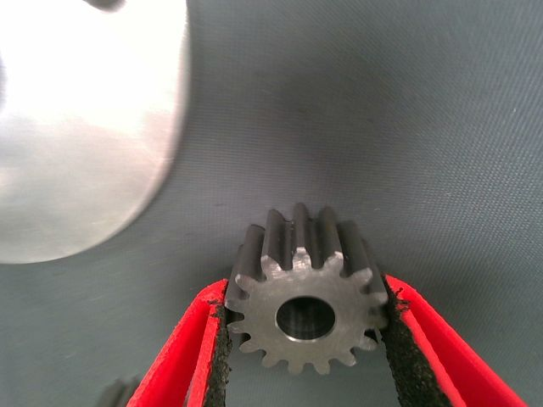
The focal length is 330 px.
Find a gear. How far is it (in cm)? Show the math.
Pixel: (306, 287)
Edges: (227, 288), (384, 288)
Span in the image = 384 - 227 = 157 px
Real span ≈ 3.9 cm
Depth = focal length * real span / span in the image = 330 * 3.9 / 157 = 8.2 cm
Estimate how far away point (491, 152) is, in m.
0.089
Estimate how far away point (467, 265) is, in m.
0.107
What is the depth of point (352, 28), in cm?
7.7
